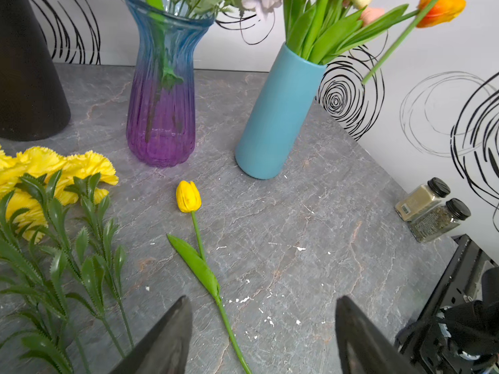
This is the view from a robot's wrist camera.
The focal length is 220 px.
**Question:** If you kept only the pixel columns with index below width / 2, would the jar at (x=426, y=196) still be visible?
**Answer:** no

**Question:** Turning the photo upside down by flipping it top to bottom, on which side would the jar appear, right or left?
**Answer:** right

